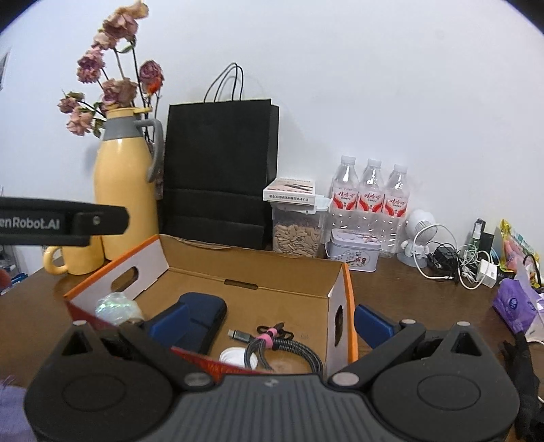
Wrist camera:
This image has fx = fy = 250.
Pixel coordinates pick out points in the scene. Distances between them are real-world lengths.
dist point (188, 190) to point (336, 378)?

approx. 55.6 centimeters

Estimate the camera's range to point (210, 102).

approx. 47.4 centimeters

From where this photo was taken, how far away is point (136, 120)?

approx. 40.6 centimeters

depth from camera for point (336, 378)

approx. 5.7 centimeters

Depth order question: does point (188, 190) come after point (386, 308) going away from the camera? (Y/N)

Y

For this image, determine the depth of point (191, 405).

approx. 4.5 centimeters

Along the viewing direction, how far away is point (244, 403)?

approx. 4.8 centimeters

